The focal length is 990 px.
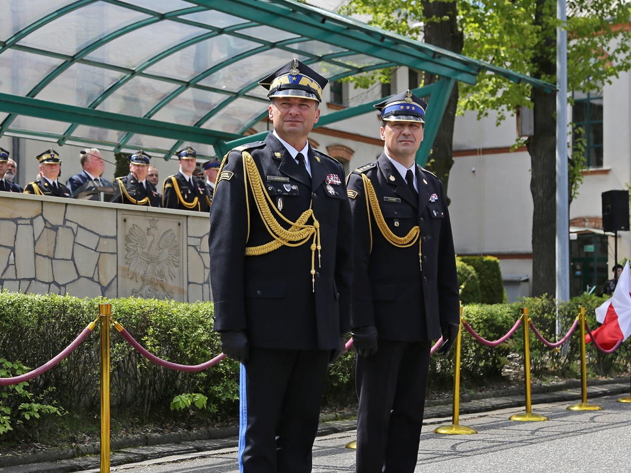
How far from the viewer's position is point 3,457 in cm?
716

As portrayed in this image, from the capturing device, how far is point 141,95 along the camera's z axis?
539 inches

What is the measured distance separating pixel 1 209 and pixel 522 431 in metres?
5.58

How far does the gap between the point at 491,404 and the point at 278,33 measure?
5.38 meters

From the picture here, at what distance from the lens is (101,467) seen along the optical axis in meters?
6.36

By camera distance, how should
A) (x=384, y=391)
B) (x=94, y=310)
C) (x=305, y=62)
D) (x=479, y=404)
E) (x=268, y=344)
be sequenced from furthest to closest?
(x=305, y=62) > (x=479, y=404) > (x=94, y=310) > (x=384, y=391) > (x=268, y=344)

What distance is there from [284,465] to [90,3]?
776cm

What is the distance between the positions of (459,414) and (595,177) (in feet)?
81.0

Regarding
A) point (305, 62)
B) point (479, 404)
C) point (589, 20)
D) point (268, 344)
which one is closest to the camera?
point (268, 344)

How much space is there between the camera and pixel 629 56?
20.7m

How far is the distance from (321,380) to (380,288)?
95cm

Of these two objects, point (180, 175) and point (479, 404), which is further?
point (180, 175)

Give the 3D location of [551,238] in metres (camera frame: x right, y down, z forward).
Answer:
(4.55, 0.05, 19.18)

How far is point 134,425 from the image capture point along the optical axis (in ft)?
28.0

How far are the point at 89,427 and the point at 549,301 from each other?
27.1ft

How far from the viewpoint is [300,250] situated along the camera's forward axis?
14.9 feet

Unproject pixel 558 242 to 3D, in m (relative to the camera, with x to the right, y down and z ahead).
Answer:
(4.06, 0.11, 16.62)

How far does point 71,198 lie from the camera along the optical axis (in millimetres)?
10976

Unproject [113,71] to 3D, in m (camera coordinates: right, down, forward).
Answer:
(-2.64, -2.15, 12.91)

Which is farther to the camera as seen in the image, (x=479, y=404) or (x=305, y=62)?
(x=305, y=62)

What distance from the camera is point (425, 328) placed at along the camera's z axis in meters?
5.39

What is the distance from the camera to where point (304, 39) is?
42.7 feet

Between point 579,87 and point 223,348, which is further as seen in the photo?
point 579,87
